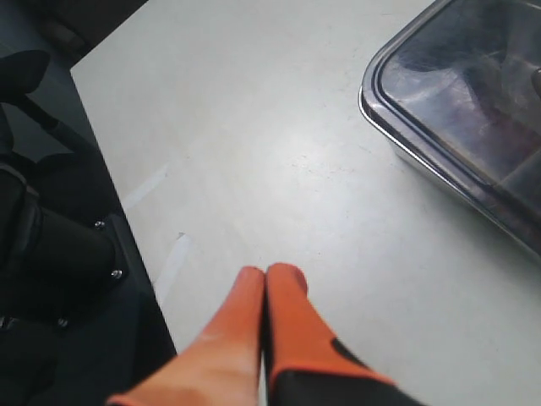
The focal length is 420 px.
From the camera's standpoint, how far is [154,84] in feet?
1.94

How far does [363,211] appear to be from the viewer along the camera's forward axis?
0.34 metres

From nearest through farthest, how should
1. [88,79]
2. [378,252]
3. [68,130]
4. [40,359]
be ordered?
[378,252] < [40,359] < [88,79] < [68,130]

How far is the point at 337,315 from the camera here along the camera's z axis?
30.9cm

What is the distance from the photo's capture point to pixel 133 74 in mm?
635

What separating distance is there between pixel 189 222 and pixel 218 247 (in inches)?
2.00

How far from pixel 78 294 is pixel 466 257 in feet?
1.10

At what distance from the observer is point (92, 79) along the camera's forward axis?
69.1cm

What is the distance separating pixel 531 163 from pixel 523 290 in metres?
0.09

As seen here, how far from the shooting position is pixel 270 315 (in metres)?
0.09

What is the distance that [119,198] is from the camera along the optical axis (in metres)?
0.50

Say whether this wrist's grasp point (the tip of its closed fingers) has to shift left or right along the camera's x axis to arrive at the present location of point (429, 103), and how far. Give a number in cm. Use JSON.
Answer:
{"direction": "right", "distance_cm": 10.3}

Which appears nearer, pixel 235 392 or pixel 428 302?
pixel 235 392

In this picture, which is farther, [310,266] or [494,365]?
[310,266]

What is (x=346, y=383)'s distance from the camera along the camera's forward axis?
0.07m

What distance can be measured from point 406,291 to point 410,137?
11.0 cm

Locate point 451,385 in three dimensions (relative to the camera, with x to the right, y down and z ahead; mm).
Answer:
(111, 122, 257)

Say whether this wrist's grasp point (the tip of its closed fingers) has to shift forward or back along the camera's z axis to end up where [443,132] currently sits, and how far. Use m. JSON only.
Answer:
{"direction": "forward", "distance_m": 0.133}

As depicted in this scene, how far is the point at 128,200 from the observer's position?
1.609ft

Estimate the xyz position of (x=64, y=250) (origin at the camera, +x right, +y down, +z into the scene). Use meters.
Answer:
(-0.175, 0.056, 0.359)

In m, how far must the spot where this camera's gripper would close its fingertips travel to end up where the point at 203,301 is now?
0.27

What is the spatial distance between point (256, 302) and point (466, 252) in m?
0.24

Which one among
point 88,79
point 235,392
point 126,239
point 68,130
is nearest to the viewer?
point 235,392

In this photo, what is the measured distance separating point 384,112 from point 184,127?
0.29 meters

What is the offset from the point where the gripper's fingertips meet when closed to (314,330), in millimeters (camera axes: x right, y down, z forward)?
(10, -3, -37)

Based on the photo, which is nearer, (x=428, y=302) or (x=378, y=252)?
(x=428, y=302)

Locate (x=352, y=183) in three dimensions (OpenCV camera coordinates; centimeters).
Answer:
(7.1, -0.1, 35.9)
